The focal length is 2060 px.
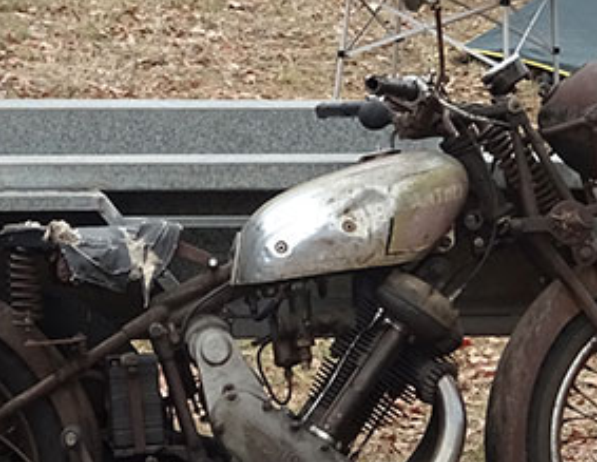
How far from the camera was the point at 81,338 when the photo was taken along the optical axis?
372cm

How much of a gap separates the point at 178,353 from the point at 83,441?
0.24 metres

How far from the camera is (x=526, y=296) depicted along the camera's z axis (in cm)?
406

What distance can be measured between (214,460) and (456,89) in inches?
233

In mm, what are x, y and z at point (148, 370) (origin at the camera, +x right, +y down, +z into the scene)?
(-274, 255, 3781)

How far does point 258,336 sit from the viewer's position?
12.8 feet

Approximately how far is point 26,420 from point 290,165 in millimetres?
694

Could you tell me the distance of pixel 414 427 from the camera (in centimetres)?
535

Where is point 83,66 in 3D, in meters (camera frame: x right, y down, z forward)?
(-1.01, -0.78, 9.71)

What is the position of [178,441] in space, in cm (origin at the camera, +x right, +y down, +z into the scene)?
(-22, 39, 384)

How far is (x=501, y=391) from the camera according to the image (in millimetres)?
3847

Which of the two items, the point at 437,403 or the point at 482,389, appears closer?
the point at 437,403

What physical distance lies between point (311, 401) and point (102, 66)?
237 inches

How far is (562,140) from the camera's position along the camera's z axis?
3.96 meters

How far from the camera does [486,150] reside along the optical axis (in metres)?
3.92

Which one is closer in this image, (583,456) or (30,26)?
(583,456)

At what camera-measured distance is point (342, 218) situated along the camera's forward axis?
3711 millimetres

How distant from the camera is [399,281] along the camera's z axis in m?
3.78

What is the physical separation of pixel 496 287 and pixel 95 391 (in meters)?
0.81

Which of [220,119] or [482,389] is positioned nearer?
[220,119]

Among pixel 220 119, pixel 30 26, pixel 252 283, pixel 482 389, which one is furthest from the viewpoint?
pixel 30 26

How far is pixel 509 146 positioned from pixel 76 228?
83 cm

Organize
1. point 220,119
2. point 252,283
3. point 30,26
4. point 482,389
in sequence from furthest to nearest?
point 30,26
point 482,389
point 220,119
point 252,283
